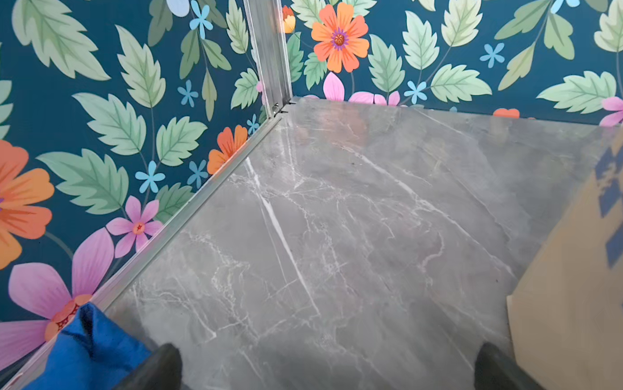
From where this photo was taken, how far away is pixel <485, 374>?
The distance between the lens and pixel <485, 374> is 8.6 centimeters.
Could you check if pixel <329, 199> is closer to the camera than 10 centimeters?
No.
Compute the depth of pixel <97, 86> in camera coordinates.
Relative to the camera, pixel <97, 86> sits at a depth of 27.5 centimeters.
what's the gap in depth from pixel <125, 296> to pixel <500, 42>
From the viewpoint, pixel <500, 42> is farther than pixel <125, 296> by approximately 11.9 centimeters.
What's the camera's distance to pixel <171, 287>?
Relative to the camera, pixel <171, 287> sits at a depth of 23.9 centimeters.
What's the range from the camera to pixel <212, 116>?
The distance from the camera to pixel <212, 116> is 40.0 centimeters.
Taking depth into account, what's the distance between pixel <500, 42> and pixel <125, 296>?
Pixel <500, 42> and pixel <125, 296> sit about 47.5 centimeters from each other.
